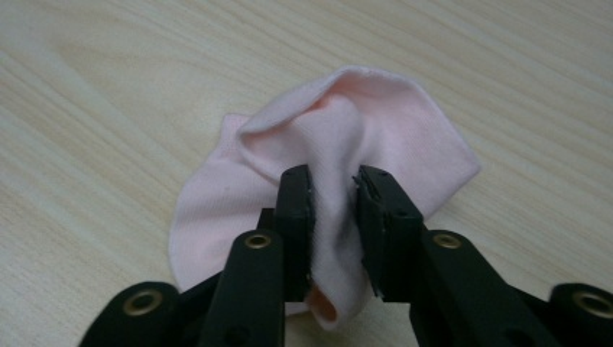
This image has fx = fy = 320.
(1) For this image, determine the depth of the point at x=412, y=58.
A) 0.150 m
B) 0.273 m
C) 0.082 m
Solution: A) 0.150 m
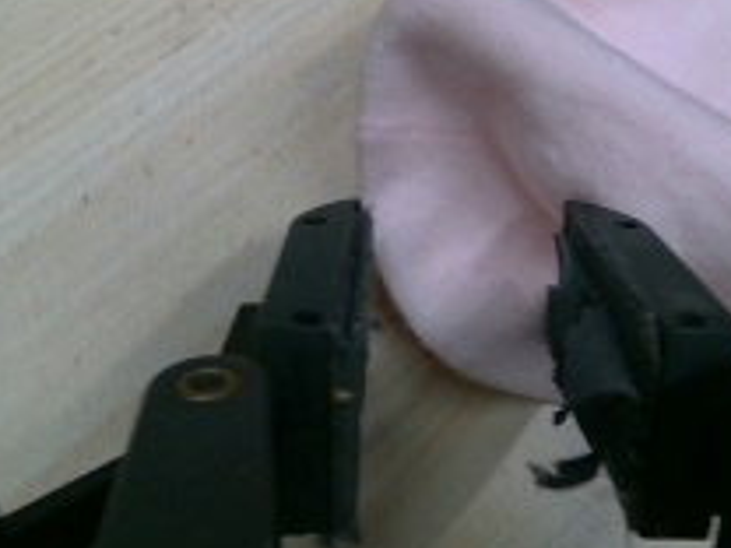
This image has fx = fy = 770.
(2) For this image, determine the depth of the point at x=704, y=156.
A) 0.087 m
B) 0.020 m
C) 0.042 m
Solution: A) 0.087 m
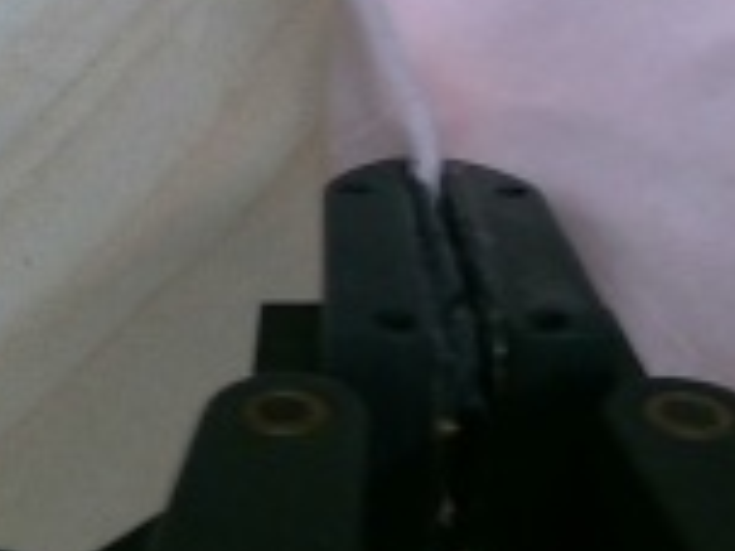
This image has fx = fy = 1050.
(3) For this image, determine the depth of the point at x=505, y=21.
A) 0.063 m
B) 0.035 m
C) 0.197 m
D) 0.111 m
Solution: D) 0.111 m
